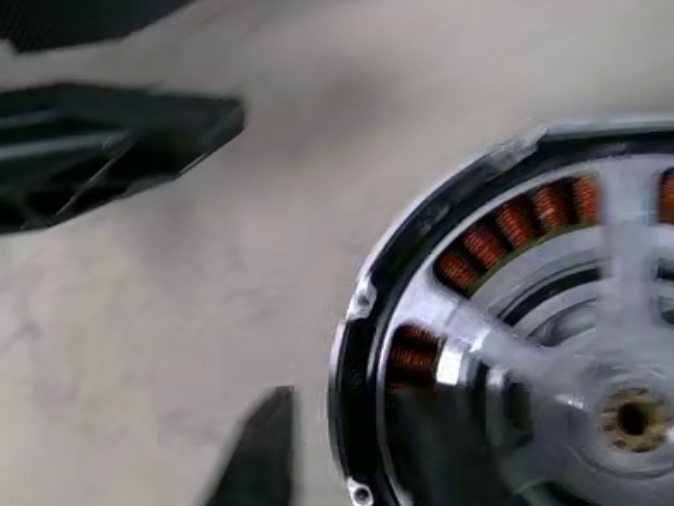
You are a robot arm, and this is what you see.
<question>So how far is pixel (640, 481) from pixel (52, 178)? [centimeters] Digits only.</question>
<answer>9.4</answer>
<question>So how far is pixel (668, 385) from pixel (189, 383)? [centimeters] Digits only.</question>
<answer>10.1</answer>
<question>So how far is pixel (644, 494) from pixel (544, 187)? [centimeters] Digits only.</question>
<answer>4.3</answer>
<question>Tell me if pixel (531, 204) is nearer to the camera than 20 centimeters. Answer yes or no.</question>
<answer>Yes</answer>
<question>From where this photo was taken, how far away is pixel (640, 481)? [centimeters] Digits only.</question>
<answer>9.1</answer>
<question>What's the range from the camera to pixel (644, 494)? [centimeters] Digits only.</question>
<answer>9.0</answer>
